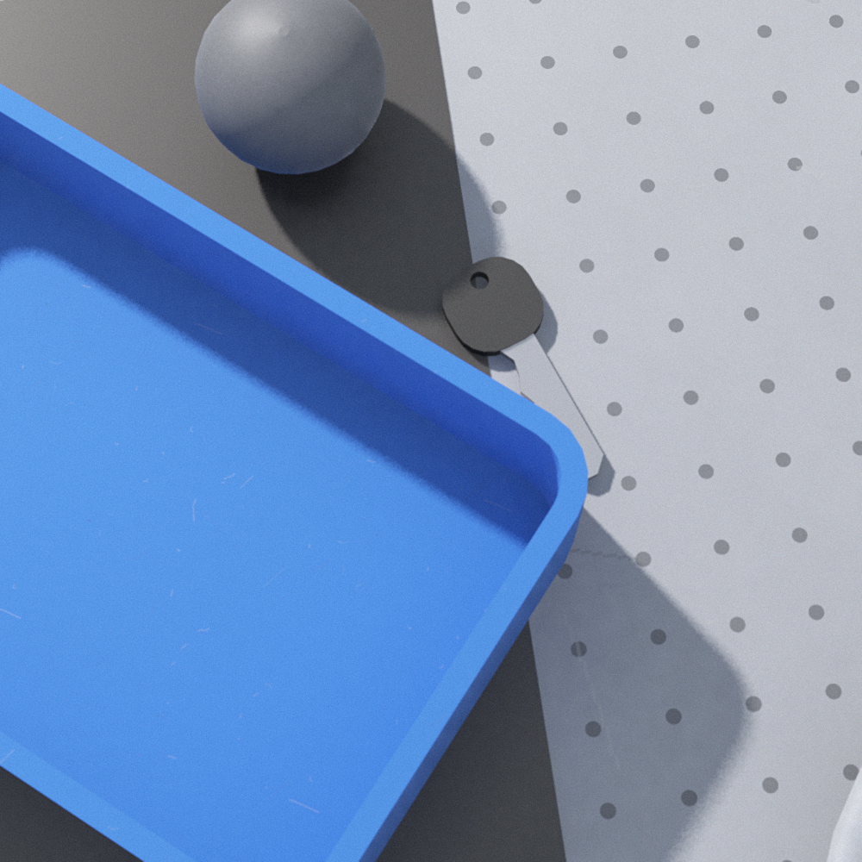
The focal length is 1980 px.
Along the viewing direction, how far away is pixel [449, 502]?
40.3 cm

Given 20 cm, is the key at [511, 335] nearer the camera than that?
nope

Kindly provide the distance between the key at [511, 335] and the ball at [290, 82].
7.0 cm

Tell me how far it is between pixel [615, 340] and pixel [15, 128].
13.1 cm

